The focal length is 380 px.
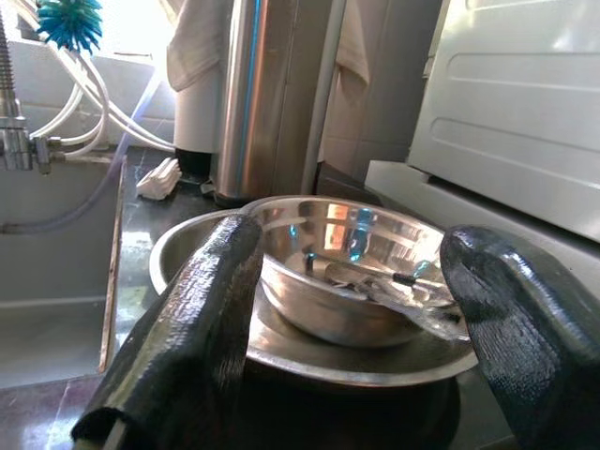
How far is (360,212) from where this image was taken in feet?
0.915

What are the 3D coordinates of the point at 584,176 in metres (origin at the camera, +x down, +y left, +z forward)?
(-0.042, -0.287, 0.364)

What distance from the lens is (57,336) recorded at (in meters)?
0.503

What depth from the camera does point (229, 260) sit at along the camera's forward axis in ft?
0.239

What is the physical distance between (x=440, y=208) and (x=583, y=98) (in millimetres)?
207

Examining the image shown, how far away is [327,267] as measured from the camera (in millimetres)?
265

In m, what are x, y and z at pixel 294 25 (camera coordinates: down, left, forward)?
(-0.184, 0.002, 0.352)

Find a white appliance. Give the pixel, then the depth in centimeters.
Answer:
(525, 104), 41.6 centimeters

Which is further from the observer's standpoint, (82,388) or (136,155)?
(136,155)

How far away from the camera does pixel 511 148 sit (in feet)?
1.416

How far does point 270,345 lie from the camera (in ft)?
0.667

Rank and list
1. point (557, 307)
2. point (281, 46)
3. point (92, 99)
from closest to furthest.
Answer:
point (557, 307)
point (281, 46)
point (92, 99)

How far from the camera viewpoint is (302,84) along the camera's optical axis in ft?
1.235

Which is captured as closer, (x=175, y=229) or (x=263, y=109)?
(x=175, y=229)

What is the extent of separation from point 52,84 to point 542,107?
0.606 meters

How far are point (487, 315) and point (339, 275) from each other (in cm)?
18.2

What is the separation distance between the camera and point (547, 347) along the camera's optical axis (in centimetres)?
6.0
